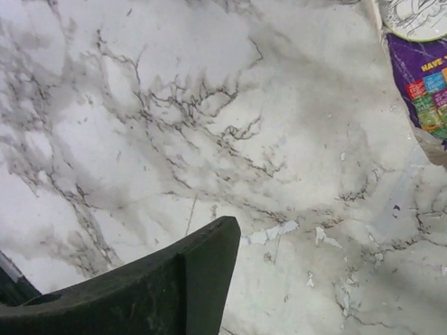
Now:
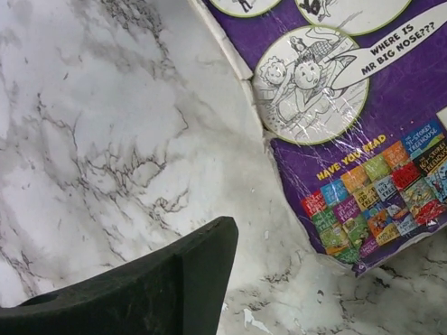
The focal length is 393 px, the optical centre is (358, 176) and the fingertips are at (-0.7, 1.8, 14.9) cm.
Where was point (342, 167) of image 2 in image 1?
[444, 62]
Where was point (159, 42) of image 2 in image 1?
out of view
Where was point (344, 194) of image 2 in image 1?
[443, 85]
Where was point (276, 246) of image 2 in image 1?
[352, 166]
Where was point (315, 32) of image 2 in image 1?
out of view
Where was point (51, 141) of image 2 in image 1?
[111, 76]
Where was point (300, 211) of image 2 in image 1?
[404, 94]
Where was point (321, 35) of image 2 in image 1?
out of view
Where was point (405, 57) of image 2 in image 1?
out of view
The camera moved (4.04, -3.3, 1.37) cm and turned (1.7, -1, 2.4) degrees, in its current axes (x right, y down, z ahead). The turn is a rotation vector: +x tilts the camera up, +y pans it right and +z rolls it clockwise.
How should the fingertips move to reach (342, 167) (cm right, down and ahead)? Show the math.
Match in image 1: (444, 62)
Lens distortion: small
Corrected for the turn = (444, 62) rotated by (-1.7, 1, -2.4) degrees = (446, 71)
Parallax in x = 446 - 342 = 104 px
Pixels from centre = 446 - 358 = 88 px
Depth = (focal length * move right - pixels from centre * move ahead) / parallax = (393 * 4.04 - 88 * 1.37) / 104 = (1587.72 - 120.56) / 104 = 1467.16 / 104 = 14.1 cm
Right of the camera = (x - centre x) * depth / focal length = (342 - 358) * 14.1 / 393 = -0.6 cm
Down from the camera = (y - centre y) * depth / focal length = (167 - 176) * 14.1 / 393 = -0.3 cm
From the fingertips = (right, down, depth) - fingertips = (-0.6, -0.3, 14.1) - (-0.7, 1.8, 14.9) = (0.1, -2.1, -0.8) cm
Is that point where the fingertips would close? no
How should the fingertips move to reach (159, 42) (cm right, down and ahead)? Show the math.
Match in image 1: out of view, so can't triangulate
Depth ≈ 22.9 cm
Right of the camera ≈ -11.8 cm
Down from the camera ≈ -7.9 cm
From the fingertips = (right, down, depth) - fingertips = (-11.8, -7.9, 22.9) - (-0.7, 1.8, 14.9) = (-11.1, -9.7, 8.0) cm
Is that point where the fingertips would close? no
